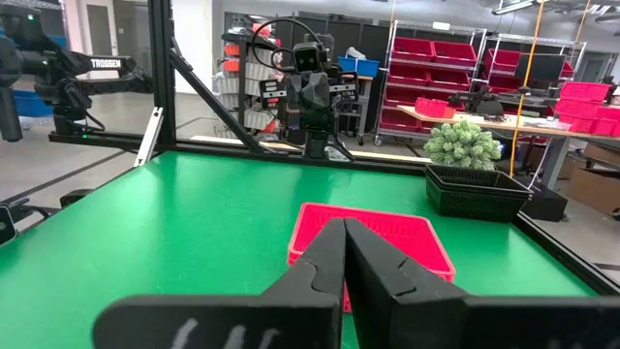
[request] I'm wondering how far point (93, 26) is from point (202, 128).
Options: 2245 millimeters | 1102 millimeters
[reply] 2245 millimeters
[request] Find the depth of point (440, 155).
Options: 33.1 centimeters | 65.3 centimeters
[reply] 65.3 centimeters
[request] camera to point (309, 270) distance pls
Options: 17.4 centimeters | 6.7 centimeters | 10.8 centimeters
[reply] 6.7 centimeters
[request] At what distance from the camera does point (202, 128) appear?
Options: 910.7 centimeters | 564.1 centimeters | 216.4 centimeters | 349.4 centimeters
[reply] 349.4 centimeters
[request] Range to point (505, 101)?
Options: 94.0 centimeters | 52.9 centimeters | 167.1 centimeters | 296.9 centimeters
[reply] 296.9 centimeters
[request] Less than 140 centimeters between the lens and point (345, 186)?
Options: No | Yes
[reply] Yes
